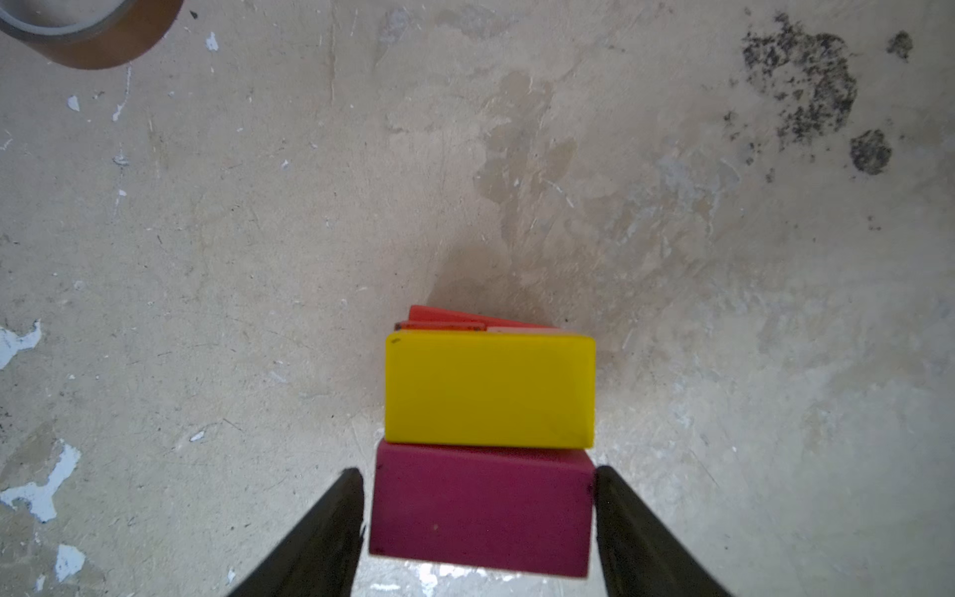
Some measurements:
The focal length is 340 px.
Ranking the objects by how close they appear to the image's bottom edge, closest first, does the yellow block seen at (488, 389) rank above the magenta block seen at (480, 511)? no
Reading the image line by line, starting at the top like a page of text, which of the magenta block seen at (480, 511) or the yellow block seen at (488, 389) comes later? the magenta block
